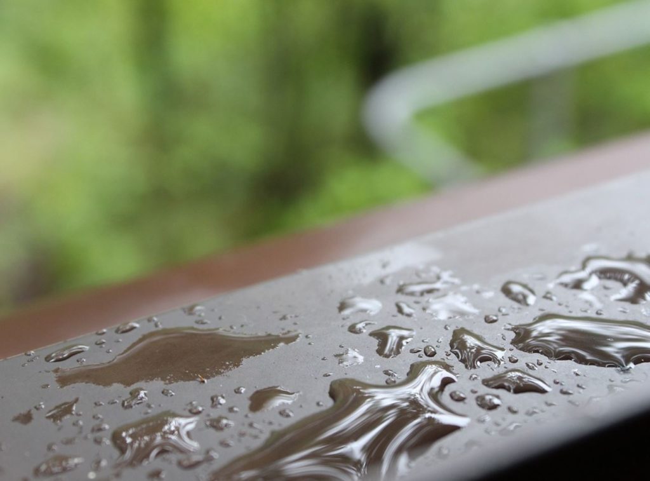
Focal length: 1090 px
Q: Please estimate the real-world length of the water droplet seen at (177, 356), taking its longest visible dimension. Use inches. Reply in plain English.
A: close to 1.6in
